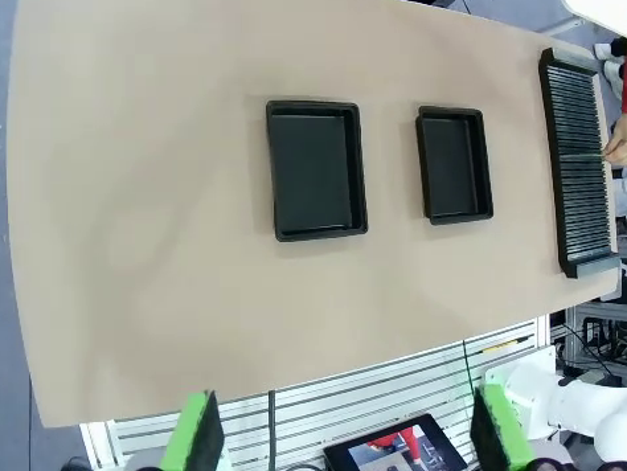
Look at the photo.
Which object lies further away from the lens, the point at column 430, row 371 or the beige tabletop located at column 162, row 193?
The point at column 430, row 371

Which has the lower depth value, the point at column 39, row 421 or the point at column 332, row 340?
The point at column 332, row 340

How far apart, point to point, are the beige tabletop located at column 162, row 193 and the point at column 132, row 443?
0.419 metres

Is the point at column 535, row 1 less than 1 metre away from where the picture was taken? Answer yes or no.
No

